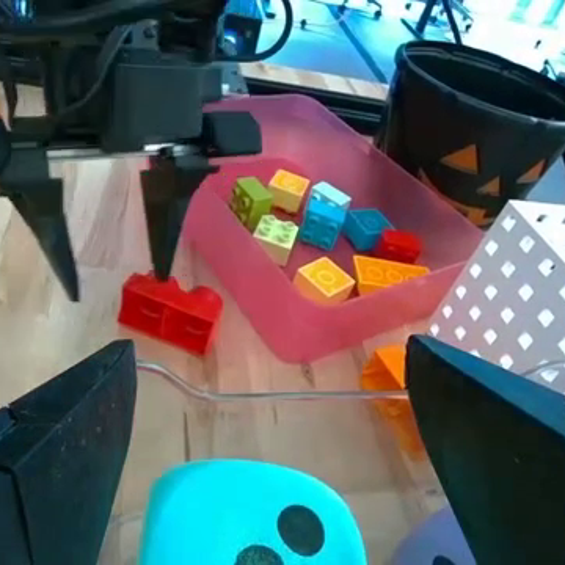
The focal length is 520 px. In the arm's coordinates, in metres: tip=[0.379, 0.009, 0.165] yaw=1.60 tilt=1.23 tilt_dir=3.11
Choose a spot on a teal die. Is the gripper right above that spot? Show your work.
Teal die: pixel (237, 510)
Where the gripper would land: (223, 550)
Gap right in the image ~ 0.005 m
Gap up in the image ~ 0.014 m
Image right, in the arm's axes = (cos(yaw), sin(yaw)) = (cos(1.60), sin(1.60)) = (-0.029, 1.000)
Image up, in the arm's axes = (-sin(yaw), cos(yaw)) = (-1.000, -0.029)
Move = gap right * image right + gap up * image up = 0.005 * (-0.029, 1.000) + 0.014 * (-1.000, -0.029) = (-0.014, 0.005) m
New position = tip + move = (0.379, 0.009) + (-0.014, 0.005) = (0.365, 0.014) m
Distance to move = sqrt((-0.014)**2 + 0.005**2) = 0.015 m
Lined up (within 0.02 m)? 0.015 < 0.02, so yes
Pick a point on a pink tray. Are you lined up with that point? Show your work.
Pink tray: pixel (275, 320)
Where the gripper would land: (223, 550)
Gap right in the image ~ 0.039 m
Gap up in the image ~ 0.166 m
Image right, in the arm's axes = (cos(yaw), sin(yaw)) = (cos(1.60), sin(1.60)) = (-0.029, 1.000)
Image up, in the arm's axes = (-sin(yaw), cos(yaw)) = (-1.000, -0.029)
Move = gap right * image right + gap up * image up = 0.039 * (-0.029, 1.000) + 0.166 * (-1.000, -0.029) = (-0.167, 0.034) m
New position = tip + move = (0.379, 0.009) + (-0.167, 0.034) = (0.212, 0.043) m
Distance to move = sqrt((-0.167)**2 + 0.034**2) = 0.170 m
Lined up (within 0.02 m)? 0.170 >= 0.02, so no
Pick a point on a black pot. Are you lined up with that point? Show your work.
Black pot: pixel (488, 134)
Where the gripper would land: (223, 550)
Gap right in the image ~ 0.205 m
Gap up in the image ~ 0.318 m
Image right, in the arm's axes = (cos(yaw), sin(yaw)) = (cos(1.60), sin(1.60)) = (-0.029, 1.000)
Image up, in the arm's axes = (-sin(yaw), cos(yaw)) = (-1.000, -0.029)
Move = gap right * image right + gap up * image up = 0.205 * (-0.029, 1.000) + 0.318 * (-1.000, -0.029) = (-0.324, 0.196) m
New position = tip + move = (0.379, 0.009) + (-0.324, 0.196) = (0.055, 0.205) m
Distance to move = sqrt((-0.324)**2 + 0.196**2) = 0.379 m
Lined up (within 0.02 m)? 0.379 >= 0.02, so no
